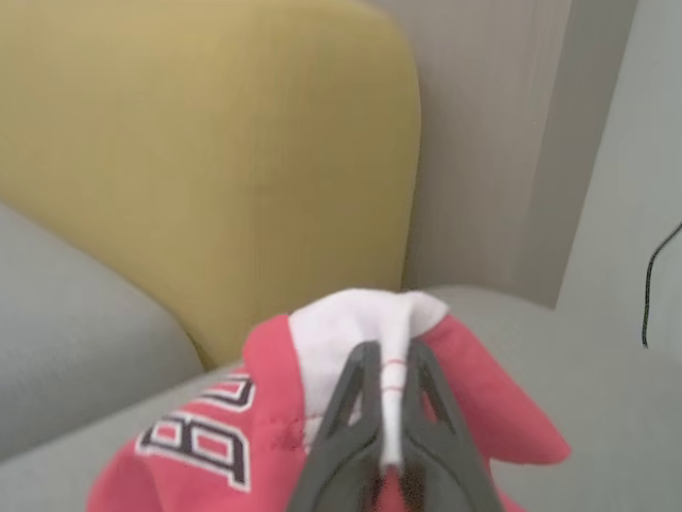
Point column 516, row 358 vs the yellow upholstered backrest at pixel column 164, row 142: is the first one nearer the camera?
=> yes
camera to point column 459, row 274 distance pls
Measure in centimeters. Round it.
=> Seen from the camera, point column 459, row 274 lies at a depth of 77 cm.
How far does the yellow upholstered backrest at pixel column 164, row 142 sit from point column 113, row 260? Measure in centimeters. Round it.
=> The distance separating point column 113, row 260 and the yellow upholstered backrest at pixel column 164, row 142 is roughly 22 cm.
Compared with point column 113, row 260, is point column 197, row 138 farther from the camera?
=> no
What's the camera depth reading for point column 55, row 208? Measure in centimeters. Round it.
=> The camera sees point column 55, row 208 at a depth of 84 cm.
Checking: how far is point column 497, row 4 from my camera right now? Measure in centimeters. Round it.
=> The estimated depth of point column 497, row 4 from the camera is 65 cm.
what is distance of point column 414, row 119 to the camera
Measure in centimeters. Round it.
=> The distance from the camera to point column 414, row 119 is 70 cm.
